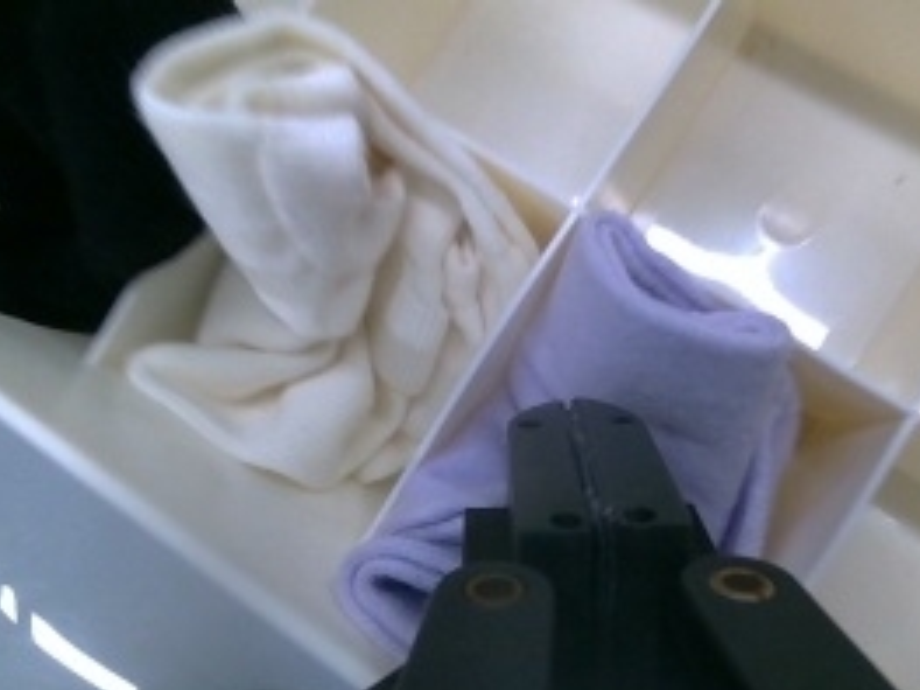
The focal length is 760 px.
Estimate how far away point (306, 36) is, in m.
0.11
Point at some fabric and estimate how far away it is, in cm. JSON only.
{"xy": [15, 64], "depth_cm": 10.3}
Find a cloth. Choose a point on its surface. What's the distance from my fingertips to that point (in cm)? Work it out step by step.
Where the fingertips would meet: at (563, 463), depth ~ 11.2 cm
Cloth: at (372, 236), depth ~ 12.6 cm
Ahead = object depth - fingertip depth = 12.6 - 11.2 = 1.4 cm
Right of the fingertips ~ -3.0 cm
Down from the fingertips ~ -3.7 cm
Total distance = sqrt(ahead**2 + right**2 + down**2) = sqrt(1.4**2 + (-3.0)**2 + (-3.7)**2) = 5.0 cm
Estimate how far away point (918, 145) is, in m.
0.15
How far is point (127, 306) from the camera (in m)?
0.13
